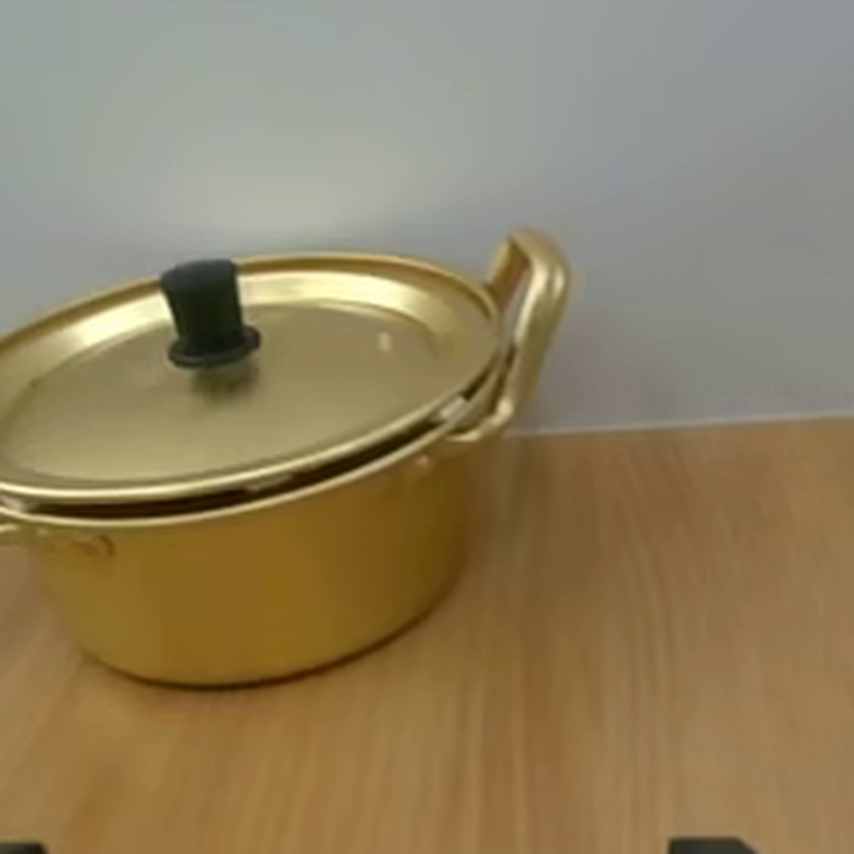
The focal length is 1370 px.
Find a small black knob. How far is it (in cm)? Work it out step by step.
Location: (208, 306)
Endpoints: (196, 261), (217, 367)
Apparent span = √((217 - 196)² + (367 - 261)²) = 108 px
True span ≈ 3.1 cm
Distance = focal length × true span / apparent span = 1370 × 3.1 / 108 = 39.3 cm
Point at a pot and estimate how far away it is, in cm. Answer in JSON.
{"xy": [257, 540], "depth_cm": 35.2}
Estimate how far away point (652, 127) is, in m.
0.442
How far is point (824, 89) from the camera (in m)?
0.432
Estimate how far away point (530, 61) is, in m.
0.434
